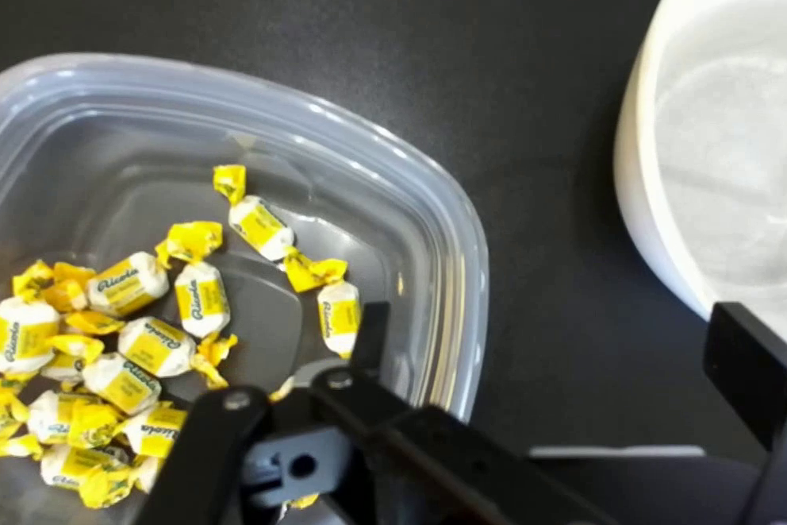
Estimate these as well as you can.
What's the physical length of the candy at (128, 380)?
About 2.7cm
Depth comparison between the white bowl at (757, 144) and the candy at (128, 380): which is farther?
The white bowl
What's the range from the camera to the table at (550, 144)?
About 24.7cm
